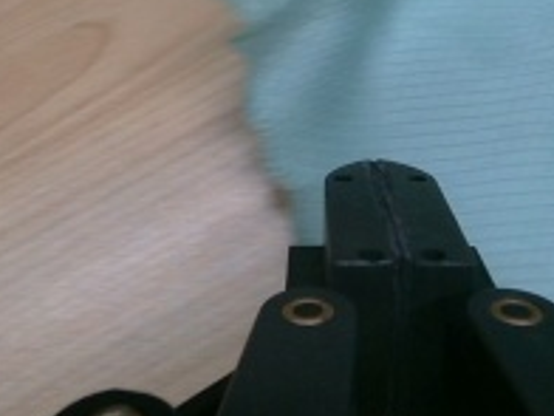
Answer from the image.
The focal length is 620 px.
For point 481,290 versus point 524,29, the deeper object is point 524,29.
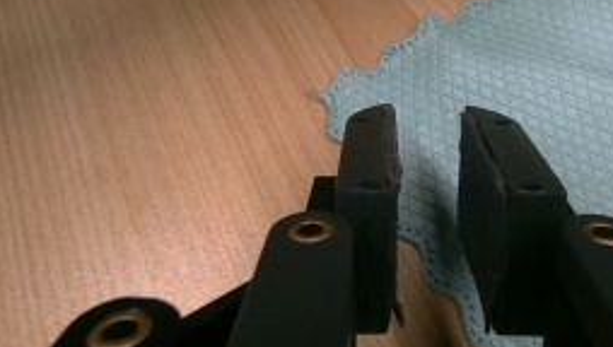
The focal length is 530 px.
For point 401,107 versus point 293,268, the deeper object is point 401,107.
